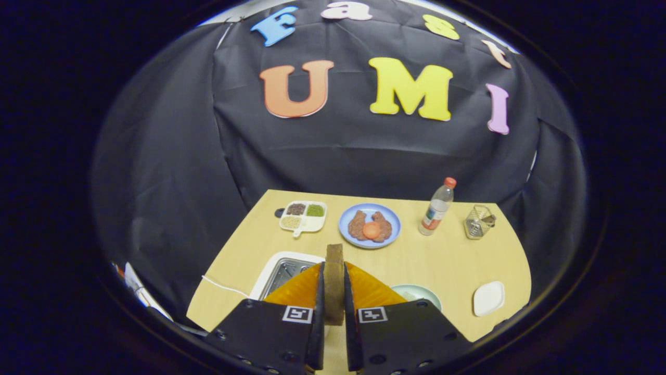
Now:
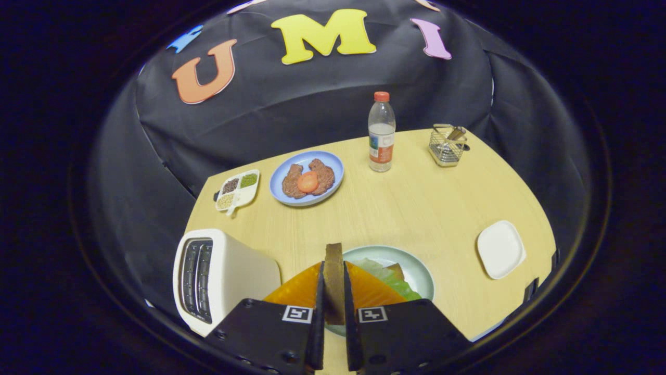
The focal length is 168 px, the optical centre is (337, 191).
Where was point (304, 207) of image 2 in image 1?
[364, 249]
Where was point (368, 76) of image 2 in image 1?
[436, 144]
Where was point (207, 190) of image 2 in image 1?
[267, 202]
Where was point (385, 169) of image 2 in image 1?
[429, 233]
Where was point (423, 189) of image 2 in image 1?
[450, 253]
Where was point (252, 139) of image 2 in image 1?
[322, 171]
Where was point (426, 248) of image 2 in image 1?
[441, 294]
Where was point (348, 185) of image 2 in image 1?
[400, 240]
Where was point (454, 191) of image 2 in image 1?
[471, 257]
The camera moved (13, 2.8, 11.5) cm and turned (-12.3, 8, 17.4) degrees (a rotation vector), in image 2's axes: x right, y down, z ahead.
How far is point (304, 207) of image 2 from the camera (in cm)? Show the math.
Same point in image 1: (364, 249)
Lens distortion: too large to triangulate
Depth by eye ≈ 39.5 cm
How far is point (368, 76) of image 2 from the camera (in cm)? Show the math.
Same point in image 1: (436, 144)
Lens distortion: too large to triangulate
Depth by eye ≈ 49.3 cm
